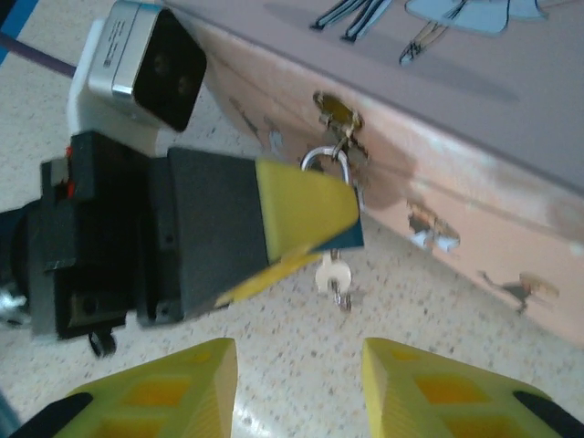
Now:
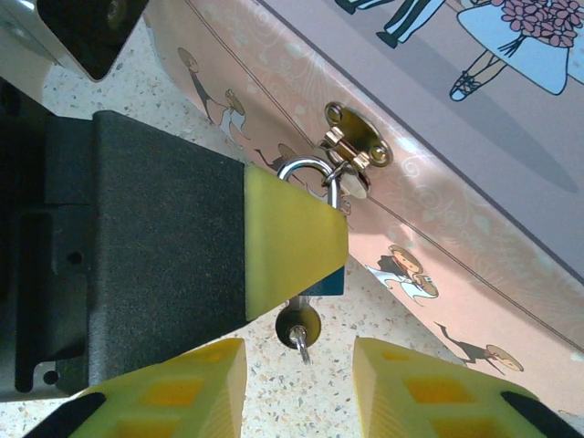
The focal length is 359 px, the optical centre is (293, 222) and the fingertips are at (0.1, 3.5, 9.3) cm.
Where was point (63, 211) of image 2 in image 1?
[160, 211]
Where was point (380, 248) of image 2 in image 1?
[404, 211]
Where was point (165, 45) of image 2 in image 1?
[222, 100]
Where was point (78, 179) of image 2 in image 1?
[165, 192]
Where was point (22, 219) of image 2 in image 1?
[140, 220]
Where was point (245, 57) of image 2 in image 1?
[262, 85]
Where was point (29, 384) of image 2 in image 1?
[152, 315]
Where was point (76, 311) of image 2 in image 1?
[172, 273]
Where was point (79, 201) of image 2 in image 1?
[168, 205]
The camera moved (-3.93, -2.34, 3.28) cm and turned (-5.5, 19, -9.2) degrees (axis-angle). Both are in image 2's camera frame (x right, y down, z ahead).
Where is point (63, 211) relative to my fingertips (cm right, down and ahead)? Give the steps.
In image 1: (160, 211)
Lens distortion: small
With the camera's turn undone = (160, 211) rotated by (5.5, -19, 9.2) degrees = (4, 133)
Shift in y = 133 - 211 = -78 px
Pixels from centre = 133 - 222 = -89 px
Depth = (focal length · move down - pixels from centre · move ahead) / shift = (359 · (-2.34) - (-89) · 3.28) / (-78) = (-840.06 - (-291.92)) / (-78) = -548.14 / (-78) = 7.0 cm
Right of the camera = (x - centre x) · depth / focal length = (63 - 293) · 7.0 / 359 = -4.5 cm
Down from the camera = (y - centre y) · depth / focal length = (211 - 222) · 7.0 / 359 = -0.2 cm
Offset = (right, down, depth) - fingertips = (-4.5, -0.2, 7.0) - (0.1, 3.5, 9.3) = (-4.6, -3.7, -2.3) cm
Would closing now pinch that exact spot? no
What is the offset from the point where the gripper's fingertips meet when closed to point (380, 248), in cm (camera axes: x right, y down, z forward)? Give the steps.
In image 1: (404, 211)
Lens distortion: small
With the camera's turn undone = (404, 211) rotated by (5.5, -19, 9.2) degrees = (285, 185)
Shift in x = 285 - 380 = -95 px
Pixels from centre = 285 - 293 = -8 px
Depth = (focal length · move right - pixels from centre · move ahead) / shift = (359 · (-3.93) - (-8) · 3.28) / (-95) = (-1410.87 - (-26.24)) / (-95) = -1384.63 / (-95) = 14.6 cm
Right of the camera = (x - centre x) · depth / focal length = (380 - 293) · 14.6 / 359 = 3.5 cm
Down from the camera = (y - centre y) · depth / focal length = (248 - 222) · 14.6 / 359 = 1.1 cm
Offset = (right, down, depth) - fingertips = (3.5, 1.1, 14.6) - (0.1, 3.5, 9.3) = (3.4, -2.4, 5.3) cm
Would closing now pinch that exact spot? no
